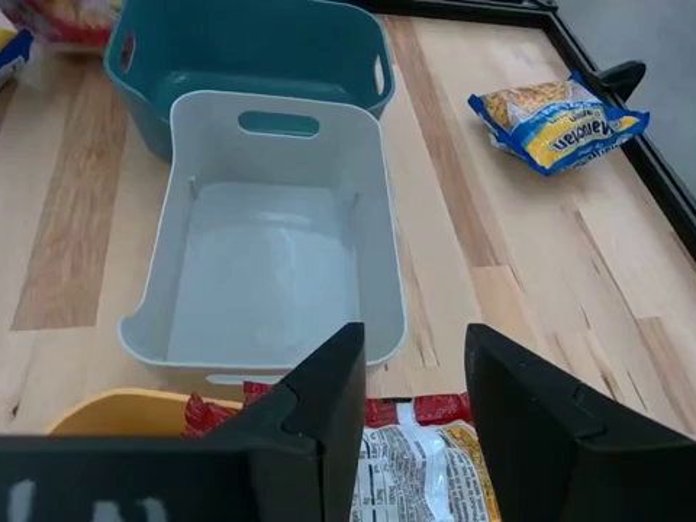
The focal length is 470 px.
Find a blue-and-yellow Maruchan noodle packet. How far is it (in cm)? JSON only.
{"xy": [554, 125], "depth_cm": 42.5}
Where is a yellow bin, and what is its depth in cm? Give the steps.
Pixel: (131, 411)
Opposite edges: (67, 412), (183, 412)
Size in the image = 183 - 67 = 116 px
Real size ~ 4.6 cm
Depth = focal length * real size / size in the image = 470 * 4.6 / 116 = 18.6 cm
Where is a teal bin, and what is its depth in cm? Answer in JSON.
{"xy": [283, 48], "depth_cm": 41.7}
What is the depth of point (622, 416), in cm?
6.4
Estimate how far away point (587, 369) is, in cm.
34.2
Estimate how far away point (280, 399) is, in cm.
6.8
